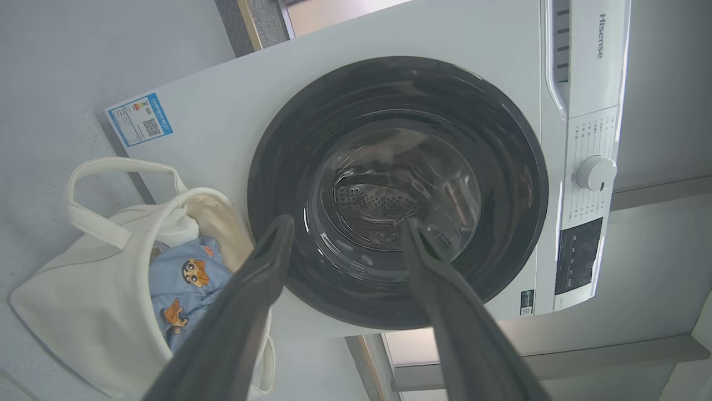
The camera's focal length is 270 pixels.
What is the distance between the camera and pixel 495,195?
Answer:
~44.4 centimeters.
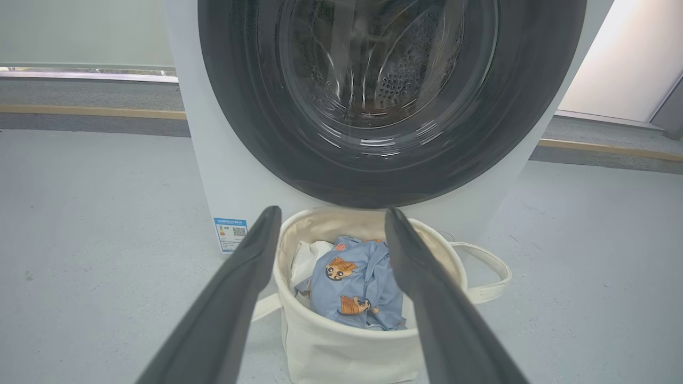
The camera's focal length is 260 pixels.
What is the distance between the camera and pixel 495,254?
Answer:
~72.4 centimeters.
